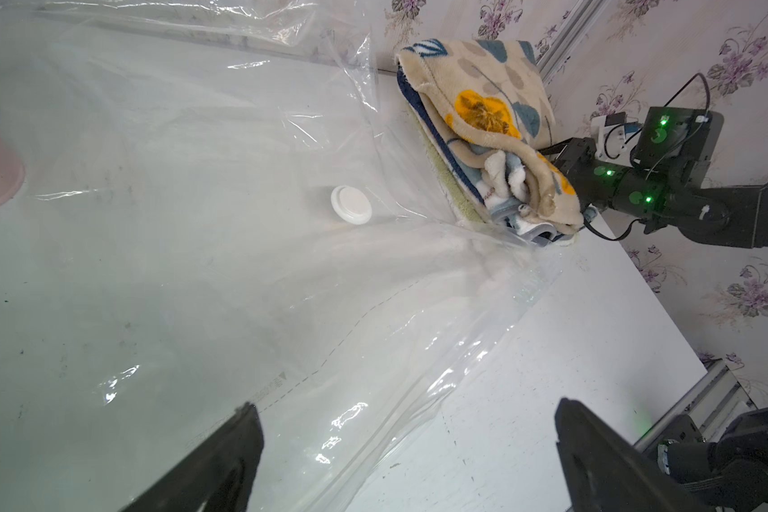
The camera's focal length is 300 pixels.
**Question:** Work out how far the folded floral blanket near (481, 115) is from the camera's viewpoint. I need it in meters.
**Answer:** It's 0.475 m away.

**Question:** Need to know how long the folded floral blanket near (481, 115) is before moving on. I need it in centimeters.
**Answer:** I make the folded floral blanket near (481, 115) about 35.6 cm.

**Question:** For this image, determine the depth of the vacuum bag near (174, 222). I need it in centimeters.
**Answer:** Depth: 31.4 cm.

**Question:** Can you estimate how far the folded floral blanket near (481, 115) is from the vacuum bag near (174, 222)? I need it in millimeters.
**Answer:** Around 425 mm, point to point.

